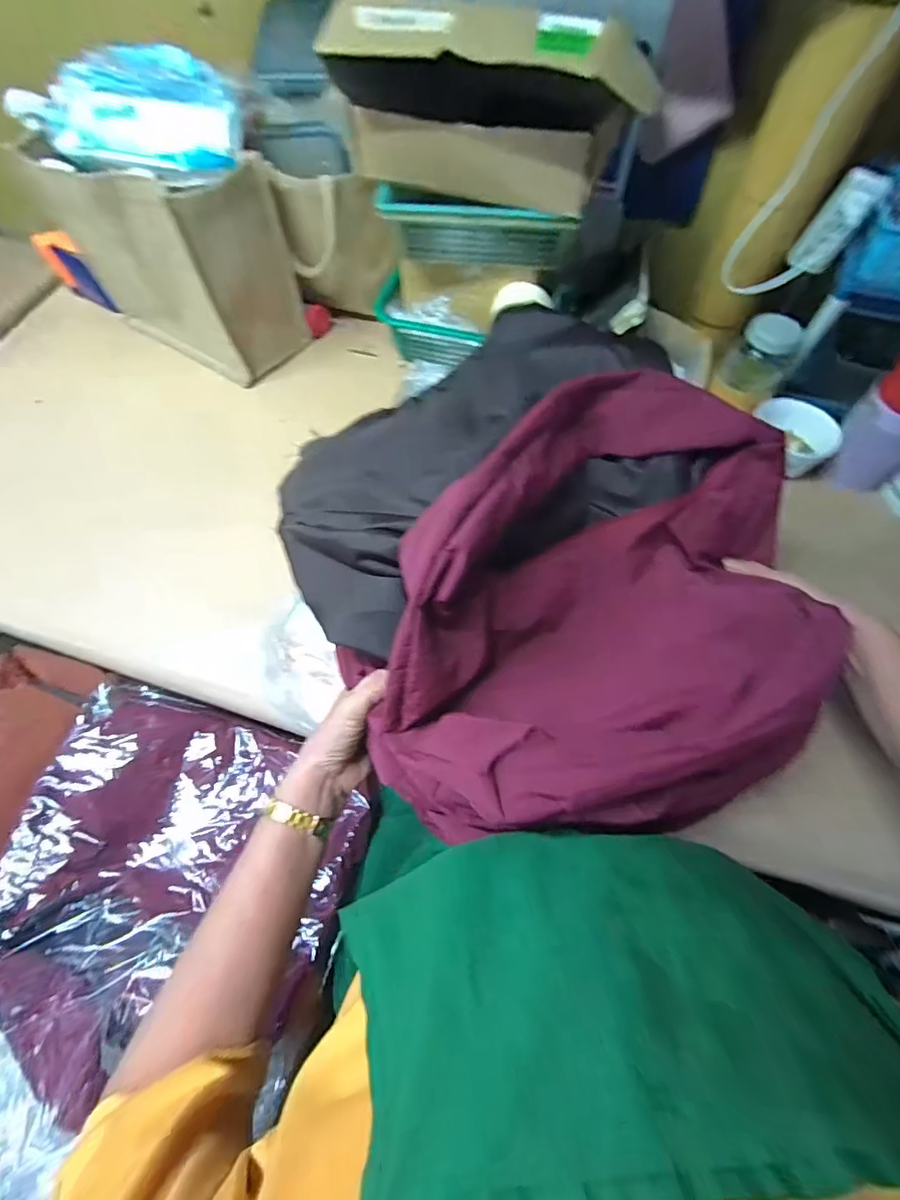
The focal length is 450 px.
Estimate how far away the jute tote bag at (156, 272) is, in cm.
66.3
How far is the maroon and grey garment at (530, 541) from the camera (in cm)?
35.5
